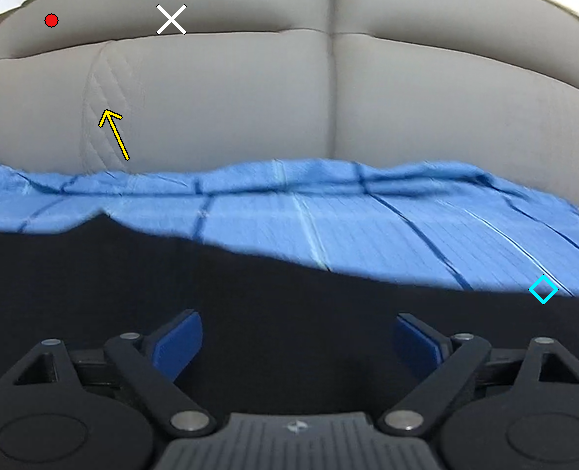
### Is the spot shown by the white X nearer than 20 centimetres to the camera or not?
no

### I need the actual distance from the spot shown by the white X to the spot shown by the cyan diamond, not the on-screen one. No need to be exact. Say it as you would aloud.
fifty-eight centimetres

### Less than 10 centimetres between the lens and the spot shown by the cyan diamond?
no

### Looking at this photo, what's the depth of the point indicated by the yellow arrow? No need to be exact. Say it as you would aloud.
forty-six centimetres

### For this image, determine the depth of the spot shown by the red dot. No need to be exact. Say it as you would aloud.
forty-five centimetres

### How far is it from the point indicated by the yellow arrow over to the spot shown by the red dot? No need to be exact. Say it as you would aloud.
twenty-four centimetres

